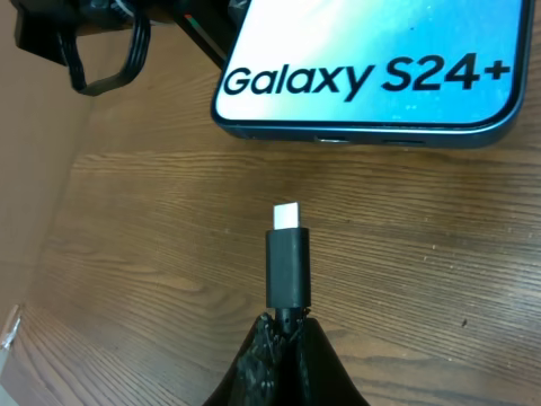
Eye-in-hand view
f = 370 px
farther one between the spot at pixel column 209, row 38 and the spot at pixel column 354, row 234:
spot at pixel column 354, row 234
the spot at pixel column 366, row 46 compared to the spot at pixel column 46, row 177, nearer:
spot at pixel column 366, row 46
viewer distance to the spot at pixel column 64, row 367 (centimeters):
56.5
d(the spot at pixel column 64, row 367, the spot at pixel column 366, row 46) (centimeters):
64.7
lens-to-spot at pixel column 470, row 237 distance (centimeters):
25.8
